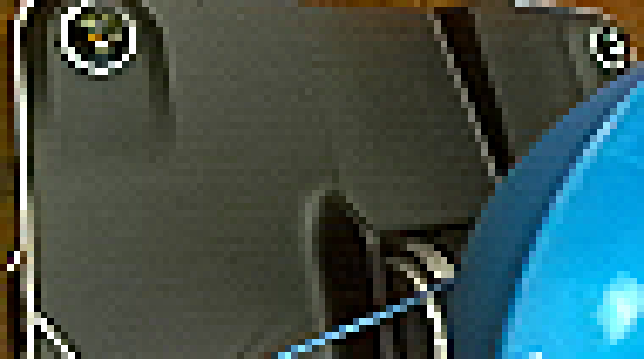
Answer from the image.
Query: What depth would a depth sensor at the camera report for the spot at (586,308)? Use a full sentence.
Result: Measured from the camera, the spot at (586,308) is 18.4 cm away.
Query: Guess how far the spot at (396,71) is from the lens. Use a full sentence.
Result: Along the camera's viewing axis, the spot at (396,71) is 60.3 cm out.
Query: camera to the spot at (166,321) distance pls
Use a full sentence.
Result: The range from the camera to the spot at (166,321) is 43.7 cm.
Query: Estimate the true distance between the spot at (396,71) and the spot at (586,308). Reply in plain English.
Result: Straight-line distance, the spot at (396,71) to the spot at (586,308): 44.3 cm.
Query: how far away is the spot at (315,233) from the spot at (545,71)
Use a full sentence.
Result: As the crow flies, the spot at (545,71) to the spot at (315,233) is 33.2 cm.
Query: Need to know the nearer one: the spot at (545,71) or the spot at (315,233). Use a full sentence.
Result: The spot at (545,71) and the spot at (315,233) differ in depth, and the closer of them is the spot at (315,233).
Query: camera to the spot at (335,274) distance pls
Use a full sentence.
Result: The range from the camera to the spot at (335,274) is 47.6 cm.
